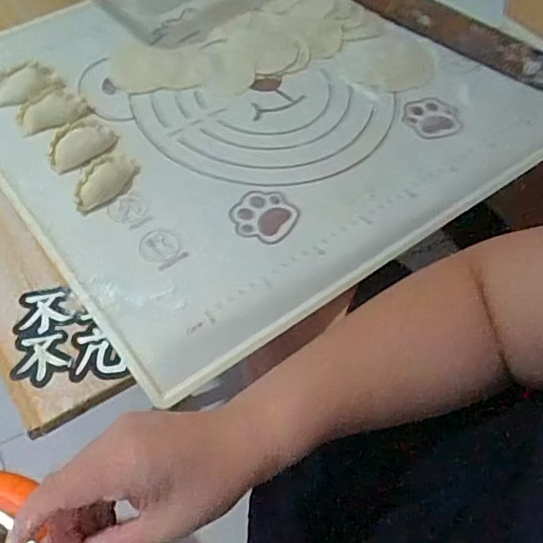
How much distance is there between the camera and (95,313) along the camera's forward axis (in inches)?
14.75

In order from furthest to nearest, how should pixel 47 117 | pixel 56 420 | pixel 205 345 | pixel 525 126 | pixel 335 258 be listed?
pixel 525 126
pixel 47 117
pixel 335 258
pixel 205 345
pixel 56 420

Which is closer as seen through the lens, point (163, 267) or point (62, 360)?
point (62, 360)

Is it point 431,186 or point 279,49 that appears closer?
point 431,186

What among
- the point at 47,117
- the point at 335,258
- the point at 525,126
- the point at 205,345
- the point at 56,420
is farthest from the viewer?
the point at 525,126

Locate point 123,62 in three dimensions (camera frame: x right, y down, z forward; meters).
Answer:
(-0.135, -0.190, 0.524)

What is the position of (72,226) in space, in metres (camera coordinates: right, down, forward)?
(-0.147, -0.033, 0.415)

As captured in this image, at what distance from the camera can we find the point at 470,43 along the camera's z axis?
1.839 ft

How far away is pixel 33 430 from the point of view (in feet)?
1.088

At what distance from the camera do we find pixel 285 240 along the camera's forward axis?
16.61 inches

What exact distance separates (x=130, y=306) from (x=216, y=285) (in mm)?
61

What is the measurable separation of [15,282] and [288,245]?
0.195 m

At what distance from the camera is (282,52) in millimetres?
541

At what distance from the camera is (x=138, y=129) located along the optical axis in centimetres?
47.4

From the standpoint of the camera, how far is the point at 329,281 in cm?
41.1

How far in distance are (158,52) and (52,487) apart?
403mm

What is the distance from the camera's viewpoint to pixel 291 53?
1.770 ft

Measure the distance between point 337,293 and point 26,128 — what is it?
0.953ft

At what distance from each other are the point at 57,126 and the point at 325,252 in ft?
0.803

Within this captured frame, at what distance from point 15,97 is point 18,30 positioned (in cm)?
9.6

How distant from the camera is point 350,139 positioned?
0.491 meters

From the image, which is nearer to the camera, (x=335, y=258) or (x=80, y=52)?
(x=335, y=258)

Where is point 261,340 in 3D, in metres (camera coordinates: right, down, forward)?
(-0.007, 0.047, 0.386)
